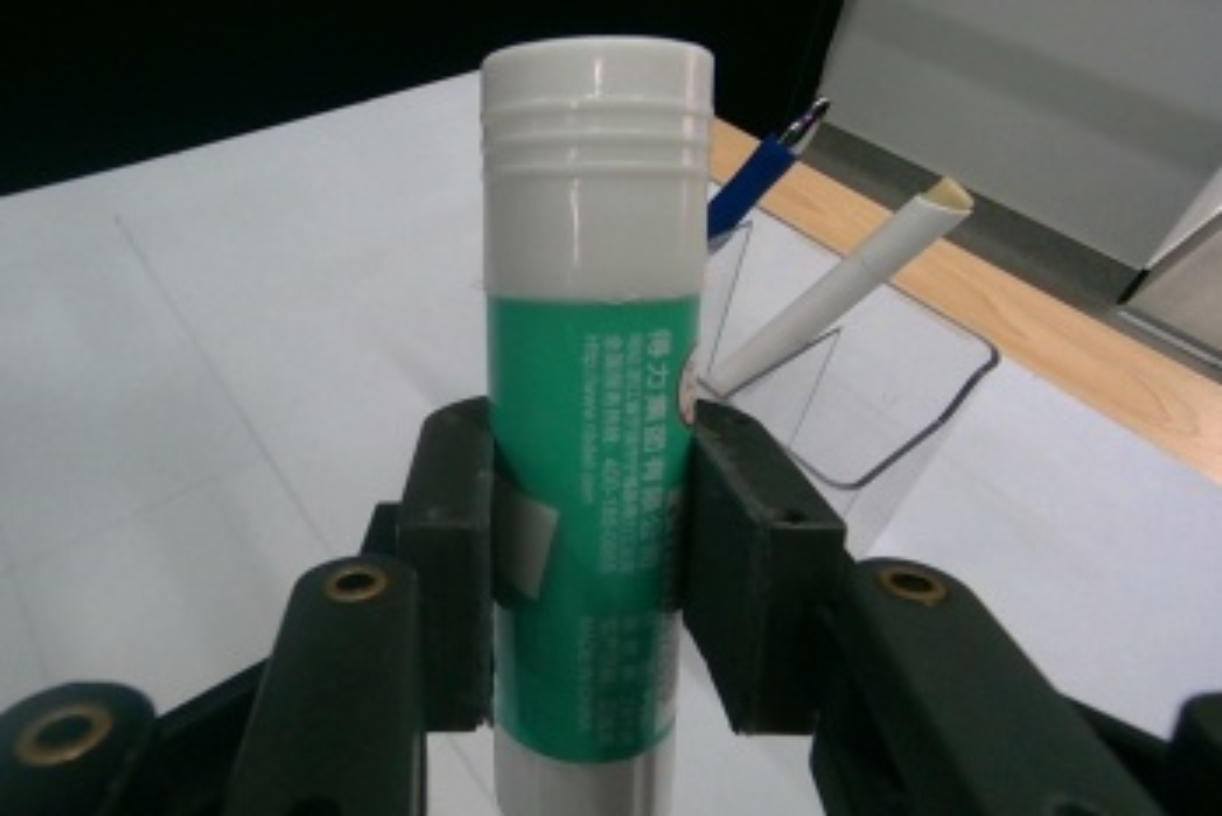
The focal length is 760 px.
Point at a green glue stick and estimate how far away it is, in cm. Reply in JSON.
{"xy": [596, 103], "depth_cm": 7.9}
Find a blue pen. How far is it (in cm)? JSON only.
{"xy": [772, 155], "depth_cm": 22.3}
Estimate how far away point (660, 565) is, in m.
0.091
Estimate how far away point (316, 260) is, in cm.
38.2
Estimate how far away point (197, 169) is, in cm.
43.8
